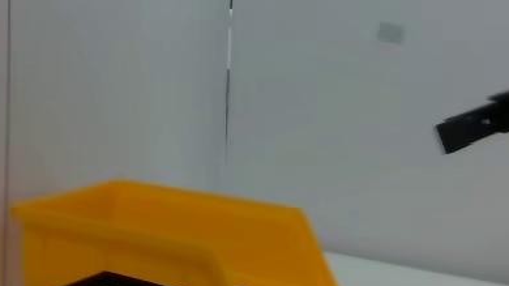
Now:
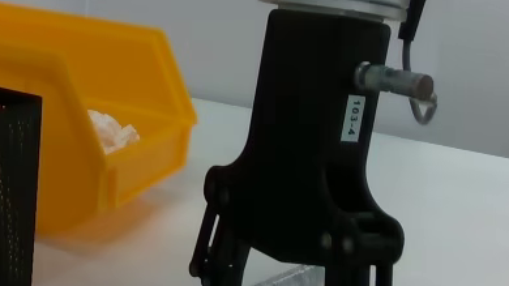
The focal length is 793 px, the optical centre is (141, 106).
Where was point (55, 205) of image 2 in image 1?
out of view
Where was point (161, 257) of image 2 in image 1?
out of view
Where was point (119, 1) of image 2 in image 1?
[254, 162]
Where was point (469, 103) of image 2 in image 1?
out of view
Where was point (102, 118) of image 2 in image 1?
out of view
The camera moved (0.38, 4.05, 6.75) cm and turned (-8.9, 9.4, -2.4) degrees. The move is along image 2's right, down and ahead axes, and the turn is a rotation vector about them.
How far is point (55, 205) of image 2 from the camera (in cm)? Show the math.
Match in image 1: out of view, so can't triangulate
Depth ≈ 48.8 cm
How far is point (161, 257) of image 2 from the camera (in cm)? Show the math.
Match in image 1: out of view, so can't triangulate
Depth ≈ 48.8 cm
